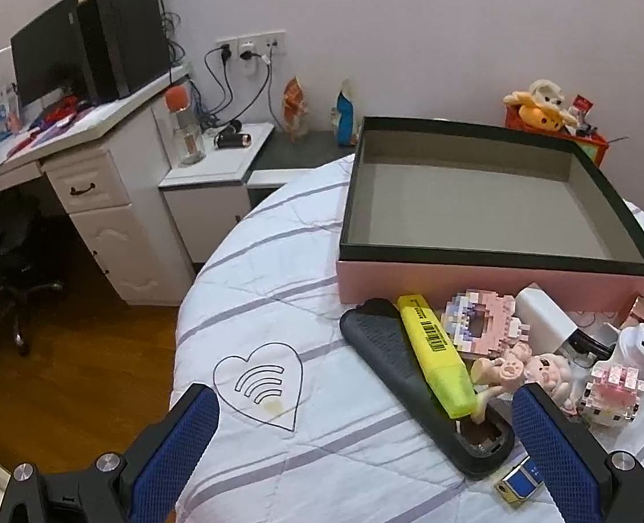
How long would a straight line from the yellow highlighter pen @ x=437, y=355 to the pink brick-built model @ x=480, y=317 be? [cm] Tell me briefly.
Around 4.7 cm.
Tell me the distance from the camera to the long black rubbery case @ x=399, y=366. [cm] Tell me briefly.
It's 21.7 cm away.
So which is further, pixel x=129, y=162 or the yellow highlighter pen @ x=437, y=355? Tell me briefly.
I think pixel x=129, y=162.
